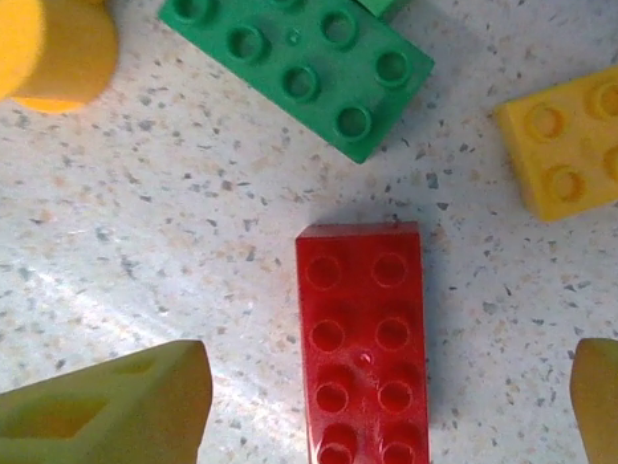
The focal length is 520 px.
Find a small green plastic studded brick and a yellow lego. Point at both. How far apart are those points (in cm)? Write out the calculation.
Small green plastic studded brick: pixel (246, 3), depth: about 12.7 cm
Yellow lego: pixel (580, 142), depth: about 12.7 cm
Offset in the image plane: about 8.9 cm
Depth offset = 12.7 - 12.7 = 0.0 cm
Distance = sqrt(offset in the image plane^2 + depth offset^2) = sqrt(8.9^2 + 0.0^2) = 8.9 cm
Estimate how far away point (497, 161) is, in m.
0.146
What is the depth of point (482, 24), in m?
0.143
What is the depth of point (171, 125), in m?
0.149
